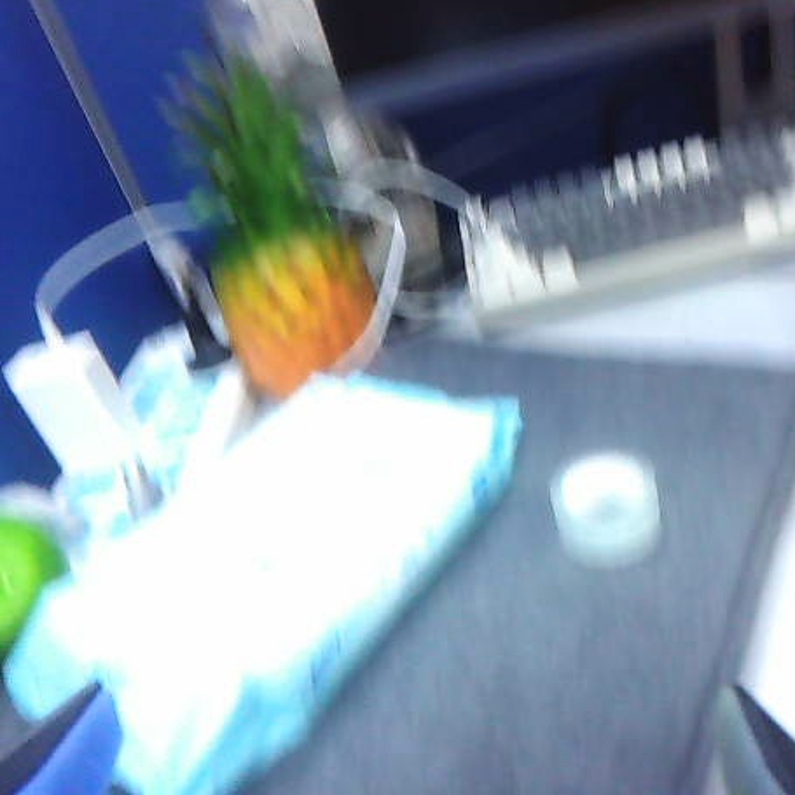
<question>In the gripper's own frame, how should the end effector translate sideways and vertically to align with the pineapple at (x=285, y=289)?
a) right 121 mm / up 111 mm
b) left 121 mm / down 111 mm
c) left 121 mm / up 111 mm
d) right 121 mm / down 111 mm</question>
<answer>b)</answer>
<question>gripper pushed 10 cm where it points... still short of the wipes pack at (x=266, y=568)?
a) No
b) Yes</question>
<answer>b)</answer>
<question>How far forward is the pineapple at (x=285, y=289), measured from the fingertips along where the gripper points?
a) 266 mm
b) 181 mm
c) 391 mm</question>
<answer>c)</answer>
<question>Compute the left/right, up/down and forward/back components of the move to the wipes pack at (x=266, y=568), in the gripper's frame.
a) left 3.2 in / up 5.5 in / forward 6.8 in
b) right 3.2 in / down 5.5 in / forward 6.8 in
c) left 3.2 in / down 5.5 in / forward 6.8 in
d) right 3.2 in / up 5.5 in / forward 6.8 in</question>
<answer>c)</answer>
